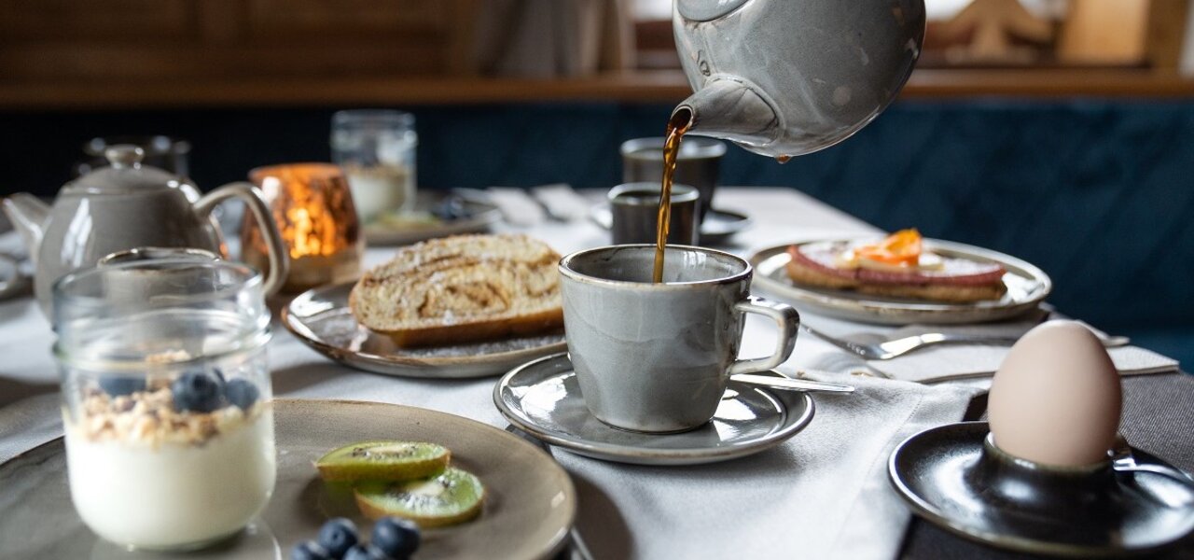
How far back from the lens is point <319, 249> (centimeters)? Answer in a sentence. The distance from the camera to point <319, 249> comes out to 100.1cm.
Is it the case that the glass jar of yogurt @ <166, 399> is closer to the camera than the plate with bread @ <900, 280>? yes
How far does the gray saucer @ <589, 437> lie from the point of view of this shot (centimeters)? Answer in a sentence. The camera sees the gray saucer @ <589, 437> at a depth of 71.6cm.
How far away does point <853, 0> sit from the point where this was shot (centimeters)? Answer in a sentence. The distance from the camera to point <853, 0> comes out to 72.9cm.
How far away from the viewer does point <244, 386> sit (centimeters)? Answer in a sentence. The distance between the lens and point <244, 386> is 64.3cm.
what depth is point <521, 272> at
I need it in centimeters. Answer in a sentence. From where the picture was taken, point <521, 272> is about 90.0cm away.
